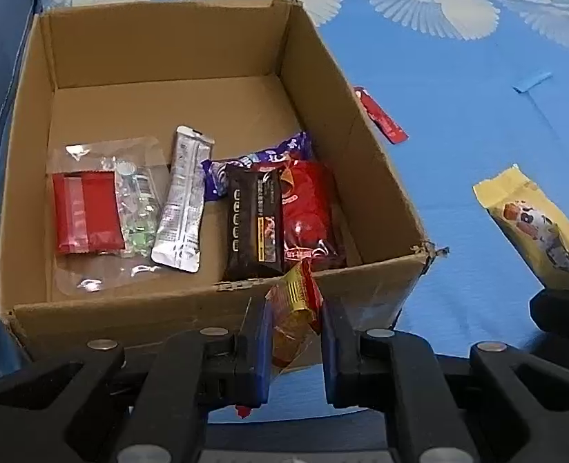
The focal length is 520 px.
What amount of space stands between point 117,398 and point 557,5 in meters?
1.108

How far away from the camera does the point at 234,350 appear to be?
4.22 inches

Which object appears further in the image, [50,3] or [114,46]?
[50,3]

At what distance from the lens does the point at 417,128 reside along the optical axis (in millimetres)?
611

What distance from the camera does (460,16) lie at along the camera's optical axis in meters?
0.793

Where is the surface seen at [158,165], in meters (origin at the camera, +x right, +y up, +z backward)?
(-0.120, 0.061, -0.476)

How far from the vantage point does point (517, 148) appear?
0.611 metres

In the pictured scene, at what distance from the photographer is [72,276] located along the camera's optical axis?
38.9cm

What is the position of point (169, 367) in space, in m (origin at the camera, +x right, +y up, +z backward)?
(-0.021, -0.025, -0.088)

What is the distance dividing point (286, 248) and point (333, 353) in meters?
0.326

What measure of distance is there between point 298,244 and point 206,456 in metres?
0.373

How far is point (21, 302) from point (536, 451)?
319mm

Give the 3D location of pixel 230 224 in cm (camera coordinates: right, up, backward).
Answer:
(-4.5, 0.5, -42.9)

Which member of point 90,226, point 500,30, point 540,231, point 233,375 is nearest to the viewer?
point 233,375

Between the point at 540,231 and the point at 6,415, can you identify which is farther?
the point at 540,231

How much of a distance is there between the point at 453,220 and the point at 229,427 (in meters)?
0.316

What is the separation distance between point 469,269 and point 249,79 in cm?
32.8

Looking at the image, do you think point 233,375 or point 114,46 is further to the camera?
point 114,46

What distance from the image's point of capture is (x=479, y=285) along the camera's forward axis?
1.592 ft

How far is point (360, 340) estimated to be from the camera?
109 millimetres

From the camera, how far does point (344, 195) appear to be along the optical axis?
1.527ft

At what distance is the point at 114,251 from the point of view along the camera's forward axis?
402mm

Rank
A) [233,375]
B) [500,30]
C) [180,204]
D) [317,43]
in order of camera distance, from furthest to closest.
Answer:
[500,30], [317,43], [180,204], [233,375]
